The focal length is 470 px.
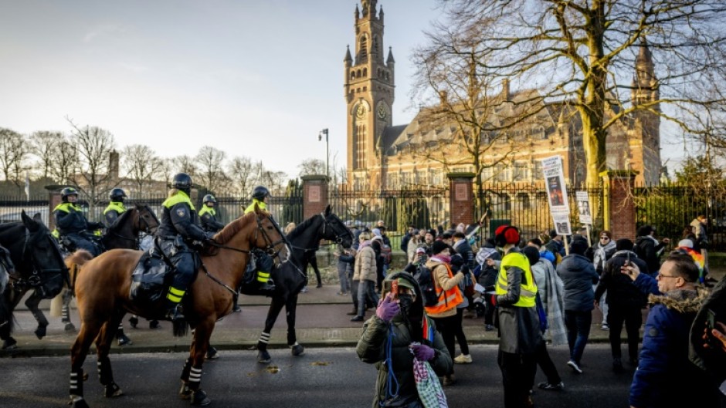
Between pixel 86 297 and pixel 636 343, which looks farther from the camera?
pixel 636 343

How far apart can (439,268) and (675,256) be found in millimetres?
3094

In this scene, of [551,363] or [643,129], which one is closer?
[551,363]

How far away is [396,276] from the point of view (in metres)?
3.33

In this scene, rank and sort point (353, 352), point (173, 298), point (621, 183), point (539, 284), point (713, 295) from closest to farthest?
point (713, 295) < point (173, 298) < point (539, 284) < point (353, 352) < point (621, 183)

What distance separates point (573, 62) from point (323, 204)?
36.6 feet

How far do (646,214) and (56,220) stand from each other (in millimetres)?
19947

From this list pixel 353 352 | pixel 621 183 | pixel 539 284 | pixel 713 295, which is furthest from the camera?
pixel 621 183

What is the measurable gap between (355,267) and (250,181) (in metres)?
55.3

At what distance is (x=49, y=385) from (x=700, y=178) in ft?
66.0

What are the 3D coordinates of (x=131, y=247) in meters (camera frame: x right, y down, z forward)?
(-4.63, 0.86, 9.38)

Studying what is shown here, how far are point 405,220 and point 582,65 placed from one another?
978 centimetres

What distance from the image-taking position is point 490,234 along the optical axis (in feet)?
61.0

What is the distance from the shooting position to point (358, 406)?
5.52m

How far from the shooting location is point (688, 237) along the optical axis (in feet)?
31.9

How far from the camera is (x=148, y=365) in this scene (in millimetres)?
7219

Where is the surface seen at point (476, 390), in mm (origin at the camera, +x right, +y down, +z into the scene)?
(1463, 2400, 6020)

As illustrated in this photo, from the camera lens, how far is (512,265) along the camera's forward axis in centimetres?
535

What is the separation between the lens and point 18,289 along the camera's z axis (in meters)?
8.42

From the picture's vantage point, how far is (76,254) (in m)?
6.50

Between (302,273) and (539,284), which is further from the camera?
(302,273)

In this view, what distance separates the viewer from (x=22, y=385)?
6.33 metres

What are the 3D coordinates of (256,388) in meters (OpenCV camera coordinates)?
(-1.40, 2.43, 6.17)
